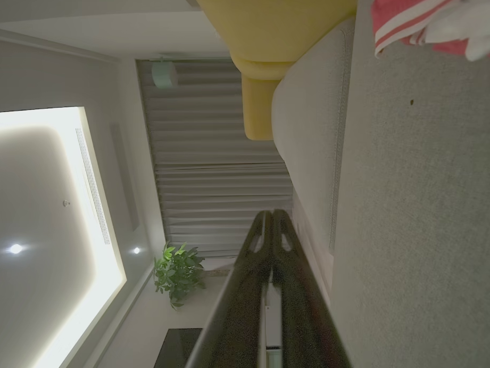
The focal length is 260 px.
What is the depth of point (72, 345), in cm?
256.8
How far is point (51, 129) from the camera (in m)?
2.384
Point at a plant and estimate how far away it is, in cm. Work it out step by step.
Position in the image: (179, 272)
Edge pixels: (176, 247), (180, 306)
Size in the image = √((180 - 176)² + (306 - 247)²) = 59 px
True size ≈ 77.3 cm
Distance from the camera = focal length × true size / size in the image = 260 × 77.3 / 59 = 340.6 cm
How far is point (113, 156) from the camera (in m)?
3.301
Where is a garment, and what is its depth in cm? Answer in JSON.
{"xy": [487, 22], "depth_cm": 10.0}
